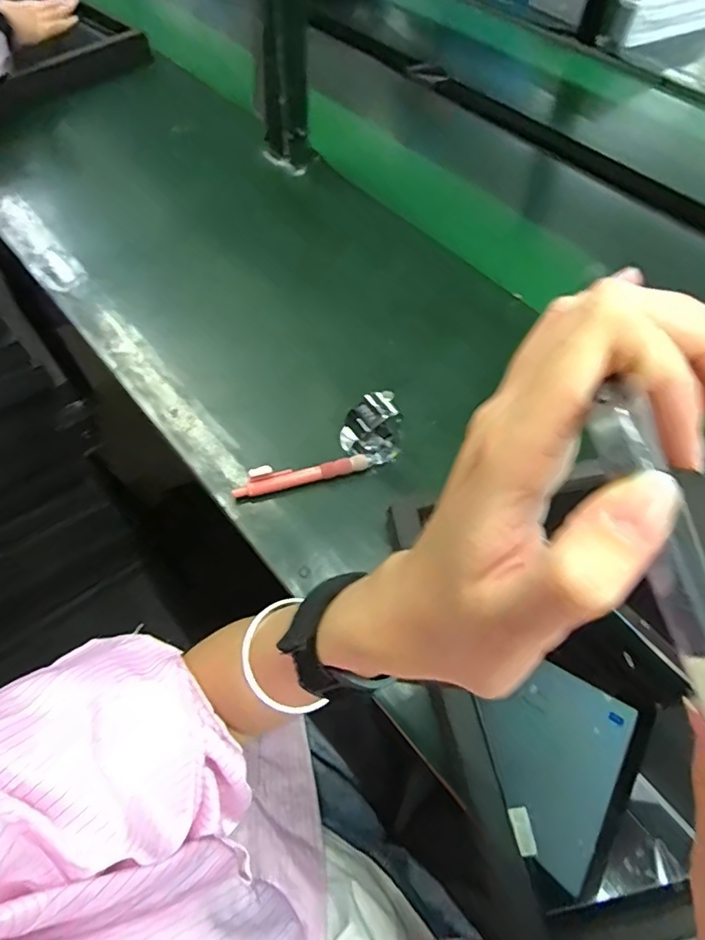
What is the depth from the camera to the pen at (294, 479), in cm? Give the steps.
Opposite edges: (232, 490), (372, 459)
True size parallel to the image plane ~ 12.4 cm
Size in the image = sqrt((372 - 232)**2 + (490 - 459)**2) = 143 px
Focal length ~ 550 px
Distance from the camera = focal length * true size / size in the image = 550 * 12.4 / 143 = 47.7 cm
